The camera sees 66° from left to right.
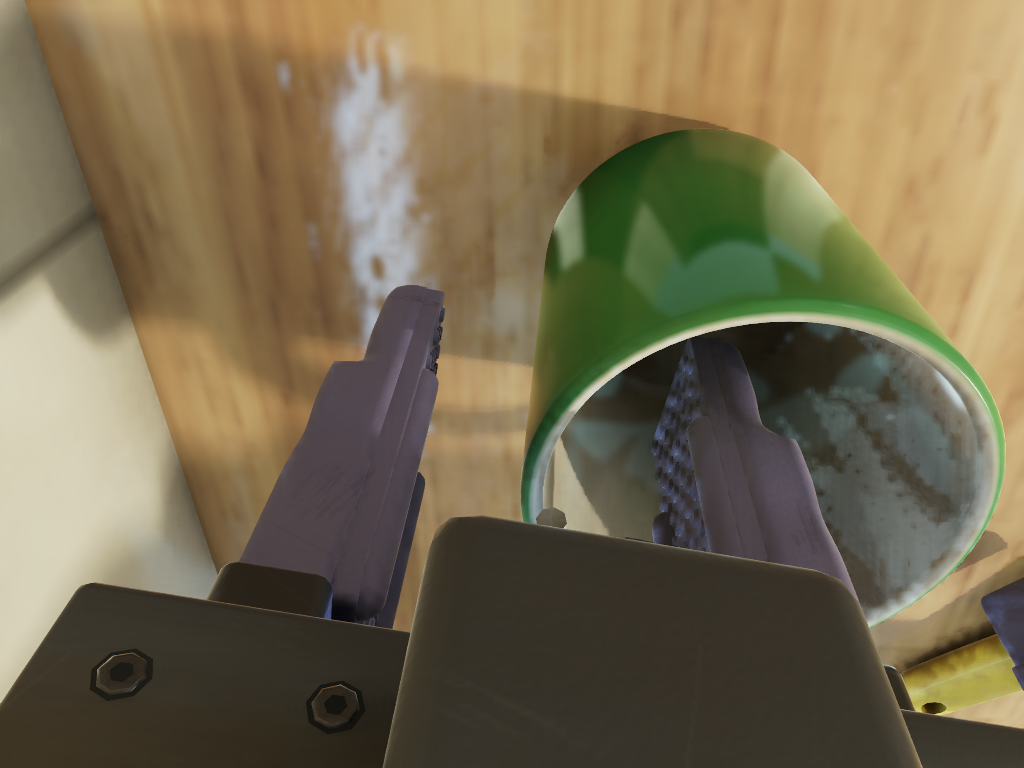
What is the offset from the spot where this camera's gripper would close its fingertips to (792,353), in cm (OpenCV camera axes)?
(6.6, -0.5, 5.1)

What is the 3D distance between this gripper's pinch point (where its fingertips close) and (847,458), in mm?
69

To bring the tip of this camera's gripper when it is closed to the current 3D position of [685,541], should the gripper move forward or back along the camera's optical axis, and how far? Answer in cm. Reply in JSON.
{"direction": "back", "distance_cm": 3.0}

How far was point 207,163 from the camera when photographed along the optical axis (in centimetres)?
20.4

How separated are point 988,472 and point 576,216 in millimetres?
98

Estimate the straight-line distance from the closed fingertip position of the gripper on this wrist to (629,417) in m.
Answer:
0.056

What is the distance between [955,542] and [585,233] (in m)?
0.090

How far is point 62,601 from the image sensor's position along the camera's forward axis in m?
0.203

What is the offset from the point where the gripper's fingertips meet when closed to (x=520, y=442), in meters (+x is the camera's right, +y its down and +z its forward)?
(-0.006, 0.021, 0.092)

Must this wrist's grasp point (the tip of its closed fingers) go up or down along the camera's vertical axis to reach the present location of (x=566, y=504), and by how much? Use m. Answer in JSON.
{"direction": "down", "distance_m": 0.027}

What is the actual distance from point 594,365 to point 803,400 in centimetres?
9.7

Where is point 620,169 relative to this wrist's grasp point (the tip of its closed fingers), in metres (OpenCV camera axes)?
(0.017, -0.047, 0.022)

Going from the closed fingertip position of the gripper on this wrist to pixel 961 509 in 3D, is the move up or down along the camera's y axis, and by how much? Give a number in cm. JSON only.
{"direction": "down", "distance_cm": 2.4}

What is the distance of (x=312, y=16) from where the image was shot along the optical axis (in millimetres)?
183

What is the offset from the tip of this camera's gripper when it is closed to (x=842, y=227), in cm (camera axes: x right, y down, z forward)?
(5.3, -2.6, -1.3)

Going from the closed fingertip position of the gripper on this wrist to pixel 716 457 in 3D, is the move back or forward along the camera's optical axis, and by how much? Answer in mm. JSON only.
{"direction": "back", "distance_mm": 38}

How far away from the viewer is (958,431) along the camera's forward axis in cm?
13.2

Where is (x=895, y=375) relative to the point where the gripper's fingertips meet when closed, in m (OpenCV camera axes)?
(0.070, 0.001, 0.002)

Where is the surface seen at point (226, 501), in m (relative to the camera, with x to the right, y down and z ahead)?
(-0.099, 0.041, 0.273)

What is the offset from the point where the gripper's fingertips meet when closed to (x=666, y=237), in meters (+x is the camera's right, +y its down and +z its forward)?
(0.019, -0.023, -0.019)
